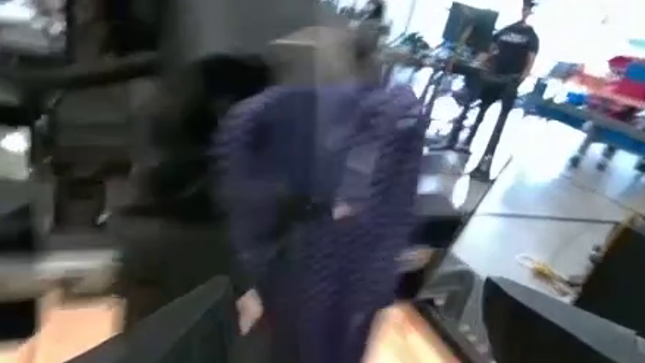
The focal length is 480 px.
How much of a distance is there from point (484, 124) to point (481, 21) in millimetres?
952

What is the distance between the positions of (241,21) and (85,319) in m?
0.371

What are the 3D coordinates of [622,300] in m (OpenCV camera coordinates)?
(1.350, 0.536, 2.094)

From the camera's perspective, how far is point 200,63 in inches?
5.37

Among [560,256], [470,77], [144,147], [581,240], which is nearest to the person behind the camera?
[144,147]

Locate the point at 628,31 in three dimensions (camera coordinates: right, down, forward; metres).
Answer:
(2.849, -1.390, 4.482)

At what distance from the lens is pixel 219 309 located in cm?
9.0

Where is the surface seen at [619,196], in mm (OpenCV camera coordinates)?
(2917, 148, 4636)

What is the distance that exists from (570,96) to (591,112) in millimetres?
296

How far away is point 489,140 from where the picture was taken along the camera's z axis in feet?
14.967

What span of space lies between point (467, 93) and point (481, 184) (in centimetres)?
93.0

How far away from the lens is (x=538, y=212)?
389.7 centimetres

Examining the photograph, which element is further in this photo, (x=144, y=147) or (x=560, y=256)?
(x=560, y=256)

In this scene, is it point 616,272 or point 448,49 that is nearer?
point 616,272

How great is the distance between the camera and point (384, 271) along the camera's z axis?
0.095 meters

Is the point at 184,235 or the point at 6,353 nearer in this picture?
the point at 184,235

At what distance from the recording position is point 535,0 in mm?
4688

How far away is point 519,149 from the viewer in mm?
4978

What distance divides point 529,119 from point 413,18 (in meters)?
1.586

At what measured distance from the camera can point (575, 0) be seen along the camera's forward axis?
4624 millimetres

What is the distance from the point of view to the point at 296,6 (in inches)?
5.95

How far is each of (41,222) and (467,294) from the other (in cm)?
53.7

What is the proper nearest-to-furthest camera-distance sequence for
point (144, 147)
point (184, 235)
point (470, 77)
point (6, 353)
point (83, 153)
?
point (184, 235) < point (144, 147) < point (6, 353) < point (83, 153) < point (470, 77)
